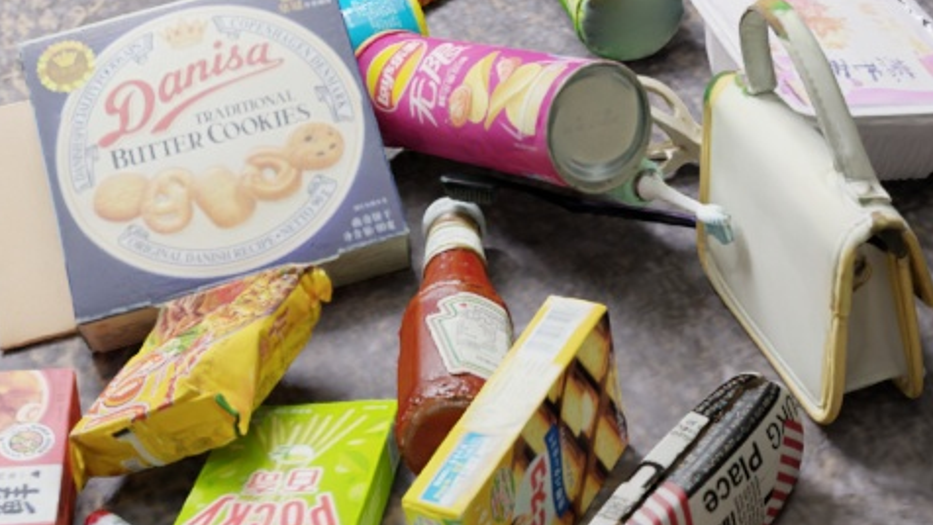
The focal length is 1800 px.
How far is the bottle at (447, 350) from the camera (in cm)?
90.5
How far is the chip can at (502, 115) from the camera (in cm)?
99.6
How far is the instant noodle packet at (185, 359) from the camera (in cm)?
87.8
